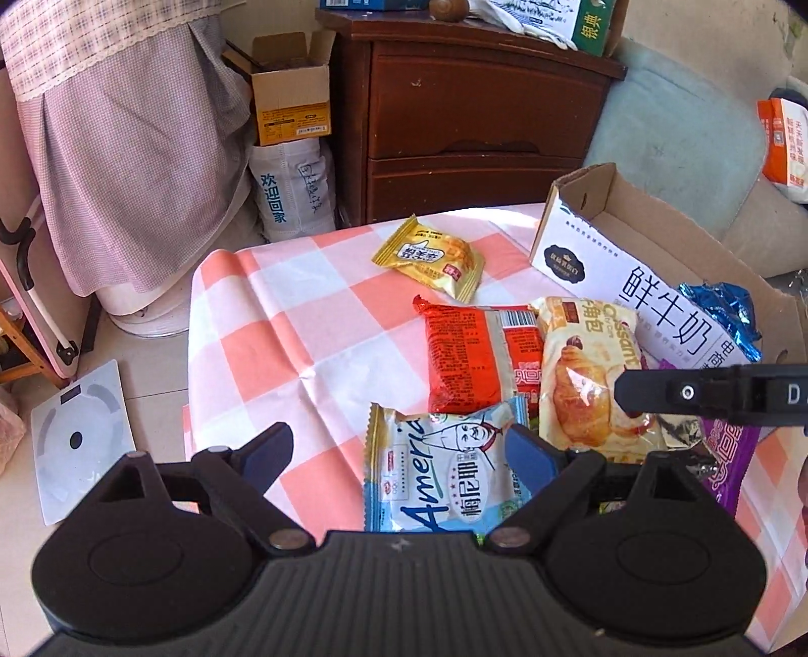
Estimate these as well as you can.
If a laser pointer's dot moved from the croissant packet at (590, 345) to the yellow packet at (430, 256) on a screen displaying this picture, would it travel right or left?
Answer: left
Which side of the image has the small carton at (607, 240) in it, right or left?
Answer: right
If the small carton at (607, 240) slid sideways at a constant speed, which way, left or right, would get it out of the photo later?
Answer: left
If only the right half of the picture were kept, would the croissant packet at (590, 345) be cropped out?
Answer: no
In a depth visualization where nearer surfaces are drawn brighter, which would appear darker, the yellow packet at (430, 256) or the croissant packet at (590, 345)?
Answer: the yellow packet
In a depth map from this camera where larger values mean farther, would the yellow packet at (430, 256) have a larger value than the croissant packet at (590, 345)?
Answer: yes
